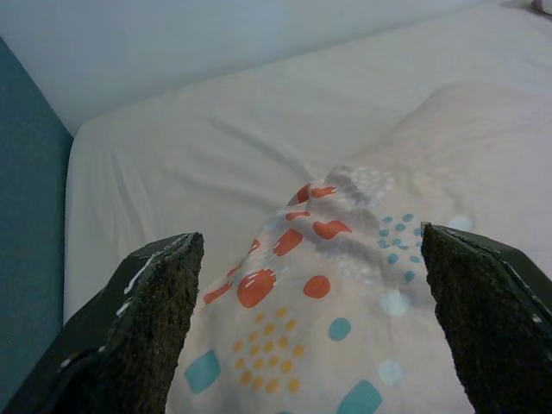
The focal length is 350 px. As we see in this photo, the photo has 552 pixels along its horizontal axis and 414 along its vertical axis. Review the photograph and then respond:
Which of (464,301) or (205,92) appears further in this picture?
(205,92)

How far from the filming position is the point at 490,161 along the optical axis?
1.003ft

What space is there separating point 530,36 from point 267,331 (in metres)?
0.925

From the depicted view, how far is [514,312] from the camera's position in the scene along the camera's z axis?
0.213 ft

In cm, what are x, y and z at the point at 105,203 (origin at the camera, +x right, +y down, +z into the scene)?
(-29.0, -1.0, 58.3)

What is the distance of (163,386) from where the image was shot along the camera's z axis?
77 millimetres

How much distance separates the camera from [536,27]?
81.2 centimetres

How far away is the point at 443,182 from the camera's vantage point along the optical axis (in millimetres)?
289

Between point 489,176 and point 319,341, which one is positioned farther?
point 489,176

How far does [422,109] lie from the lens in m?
0.434

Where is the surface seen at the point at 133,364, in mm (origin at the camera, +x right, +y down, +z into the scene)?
(-27, 28, 64)

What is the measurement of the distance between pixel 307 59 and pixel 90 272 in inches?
25.41

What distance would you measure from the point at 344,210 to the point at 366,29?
2.479 ft

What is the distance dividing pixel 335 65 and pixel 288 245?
24.84 inches

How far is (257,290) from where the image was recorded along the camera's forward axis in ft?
0.908

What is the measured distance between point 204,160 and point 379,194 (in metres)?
0.401

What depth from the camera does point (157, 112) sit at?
0.766m

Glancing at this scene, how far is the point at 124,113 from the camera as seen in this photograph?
0.783 metres

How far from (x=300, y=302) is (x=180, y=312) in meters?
0.172

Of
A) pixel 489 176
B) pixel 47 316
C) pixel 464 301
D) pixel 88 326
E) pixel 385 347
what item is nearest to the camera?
pixel 88 326

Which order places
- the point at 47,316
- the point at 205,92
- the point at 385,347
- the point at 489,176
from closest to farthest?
1. the point at 385,347
2. the point at 489,176
3. the point at 47,316
4. the point at 205,92

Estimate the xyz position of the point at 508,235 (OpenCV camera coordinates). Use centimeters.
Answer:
(15.9, 1.7, 24.6)

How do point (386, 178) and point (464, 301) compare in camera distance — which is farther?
point (386, 178)
